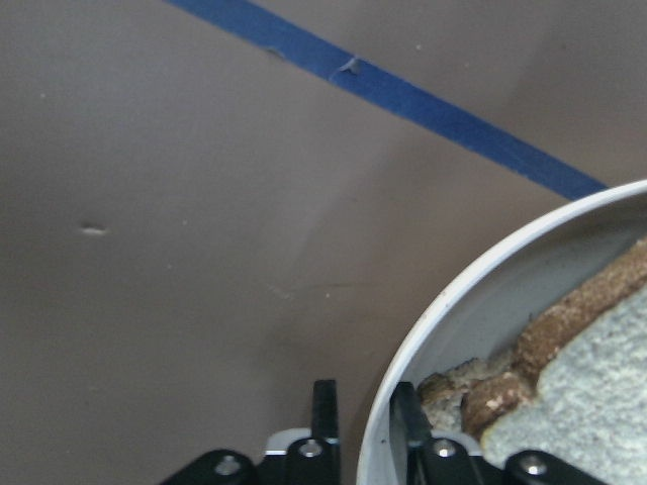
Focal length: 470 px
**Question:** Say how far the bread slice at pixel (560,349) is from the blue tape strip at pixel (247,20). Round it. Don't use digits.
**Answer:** Thirteen centimetres.

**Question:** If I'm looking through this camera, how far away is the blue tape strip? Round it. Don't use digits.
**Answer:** Thirteen centimetres.

